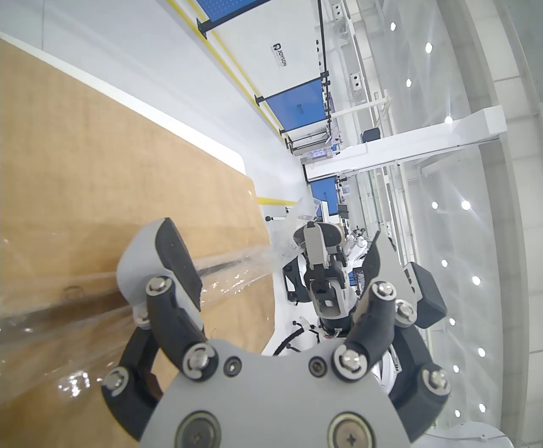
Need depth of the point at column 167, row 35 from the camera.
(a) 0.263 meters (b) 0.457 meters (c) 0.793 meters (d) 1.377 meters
d
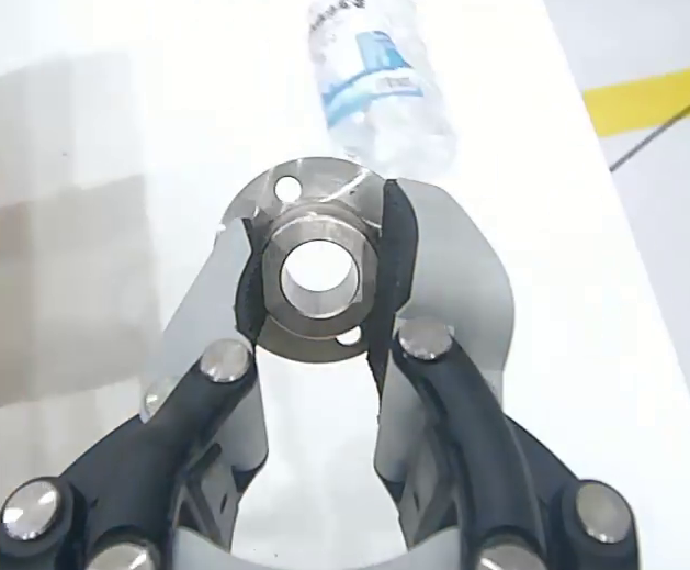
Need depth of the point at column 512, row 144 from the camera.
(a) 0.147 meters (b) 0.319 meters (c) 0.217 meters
b
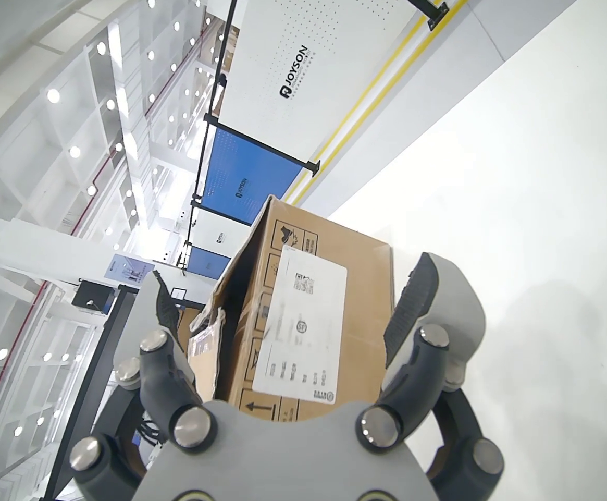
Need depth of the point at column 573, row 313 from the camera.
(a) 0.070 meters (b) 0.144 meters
b
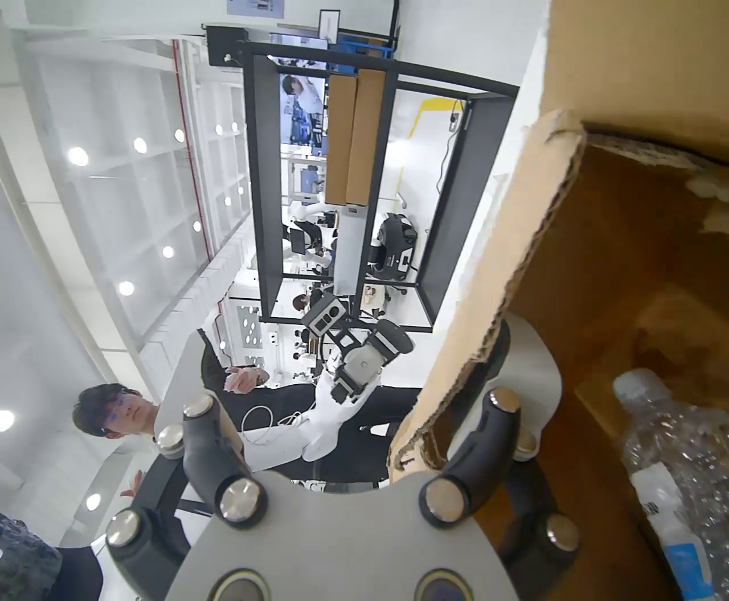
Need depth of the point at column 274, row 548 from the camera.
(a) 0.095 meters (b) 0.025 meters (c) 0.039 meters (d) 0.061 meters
d
